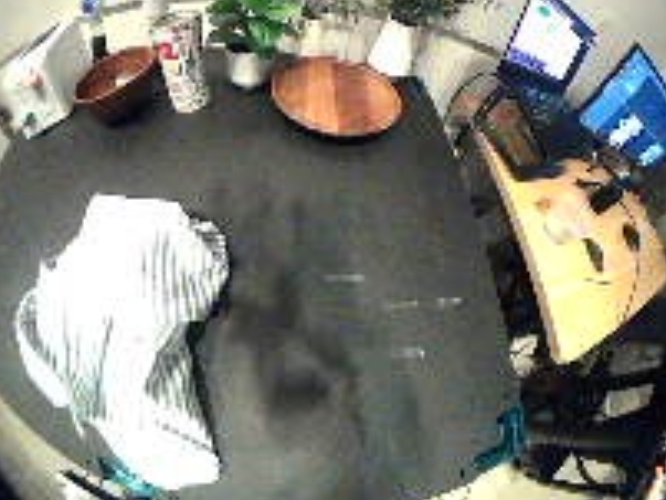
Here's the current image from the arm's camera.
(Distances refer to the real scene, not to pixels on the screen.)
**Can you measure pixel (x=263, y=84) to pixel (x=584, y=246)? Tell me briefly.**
Looks like 84.6 cm.

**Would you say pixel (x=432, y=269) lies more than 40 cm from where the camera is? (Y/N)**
N.

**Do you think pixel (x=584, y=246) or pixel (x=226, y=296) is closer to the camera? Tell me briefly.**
Pixel (x=226, y=296).

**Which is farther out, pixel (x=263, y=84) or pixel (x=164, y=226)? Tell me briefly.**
Pixel (x=263, y=84), I'd say.

